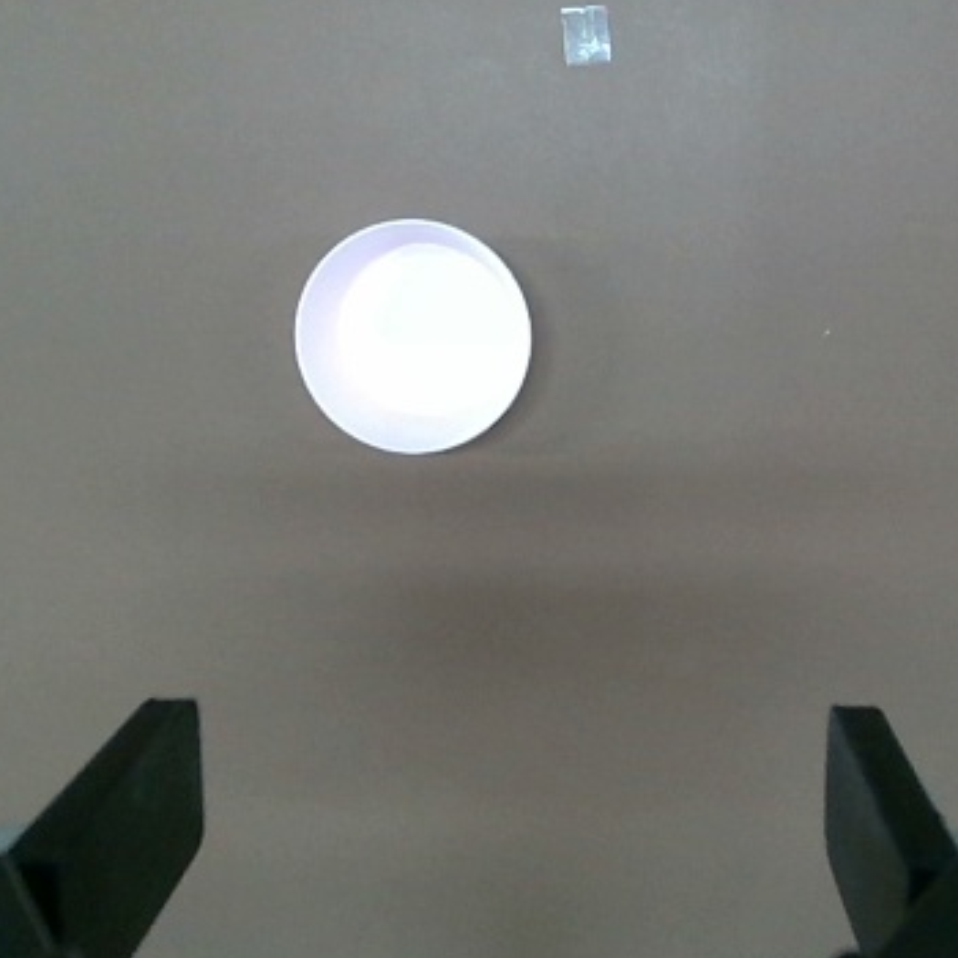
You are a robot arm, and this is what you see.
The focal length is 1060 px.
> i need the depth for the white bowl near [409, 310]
559 mm.
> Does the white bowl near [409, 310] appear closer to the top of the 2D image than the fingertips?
Yes.
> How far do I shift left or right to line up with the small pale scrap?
Right 10 mm.
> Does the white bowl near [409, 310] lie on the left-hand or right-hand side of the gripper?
Left.
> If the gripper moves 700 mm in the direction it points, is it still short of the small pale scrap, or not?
No.
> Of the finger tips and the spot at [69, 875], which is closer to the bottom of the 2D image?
The spot at [69, 875].
